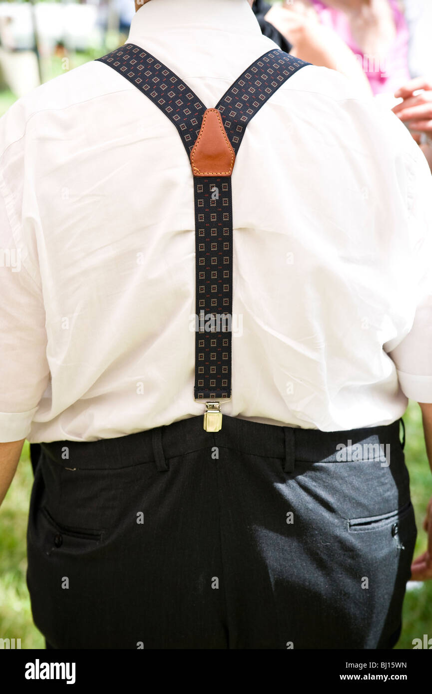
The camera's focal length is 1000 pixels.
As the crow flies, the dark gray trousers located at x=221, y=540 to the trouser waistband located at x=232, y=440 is 0.11 metres.
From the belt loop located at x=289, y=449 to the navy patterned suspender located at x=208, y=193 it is 0.28 metres.
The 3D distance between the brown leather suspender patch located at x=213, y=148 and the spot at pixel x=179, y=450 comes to 0.31 metres.
